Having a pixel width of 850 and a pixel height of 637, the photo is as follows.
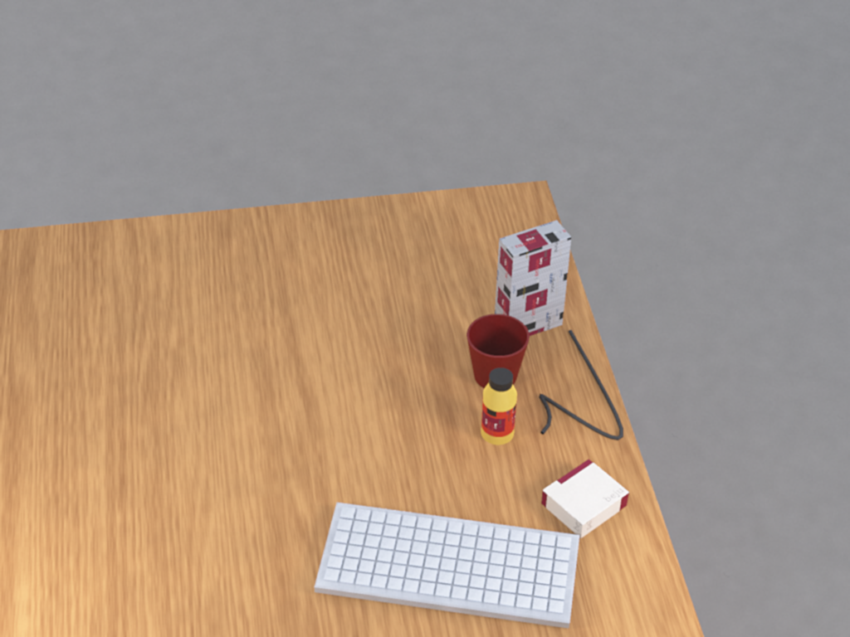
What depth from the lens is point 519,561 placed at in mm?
1804

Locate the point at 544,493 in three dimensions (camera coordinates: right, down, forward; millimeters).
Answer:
(148, 217, 1870)

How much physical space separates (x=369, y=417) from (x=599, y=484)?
32.0 centimetres

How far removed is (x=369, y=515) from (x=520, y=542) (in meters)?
0.187

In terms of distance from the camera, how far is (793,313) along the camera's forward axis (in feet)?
10.455

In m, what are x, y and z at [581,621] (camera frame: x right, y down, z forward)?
(0.182, 0.353, 1.763)

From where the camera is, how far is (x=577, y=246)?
10.934 ft

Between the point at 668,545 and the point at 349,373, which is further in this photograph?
the point at 349,373

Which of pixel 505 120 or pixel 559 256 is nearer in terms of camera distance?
pixel 559 256

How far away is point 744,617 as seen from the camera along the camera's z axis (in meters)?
2.628

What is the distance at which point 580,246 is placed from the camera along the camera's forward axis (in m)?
3.333

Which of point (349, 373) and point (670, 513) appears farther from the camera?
point (670, 513)

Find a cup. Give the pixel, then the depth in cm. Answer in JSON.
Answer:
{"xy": [496, 345], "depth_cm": 205.2}

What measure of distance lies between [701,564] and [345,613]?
43.86 inches

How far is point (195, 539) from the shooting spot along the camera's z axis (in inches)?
72.56

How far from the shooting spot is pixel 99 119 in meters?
3.652

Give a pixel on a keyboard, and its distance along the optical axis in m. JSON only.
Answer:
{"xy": [450, 565], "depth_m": 1.798}

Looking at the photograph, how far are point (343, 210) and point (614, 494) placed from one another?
2.230 ft

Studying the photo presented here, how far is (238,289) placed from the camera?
7.116 ft
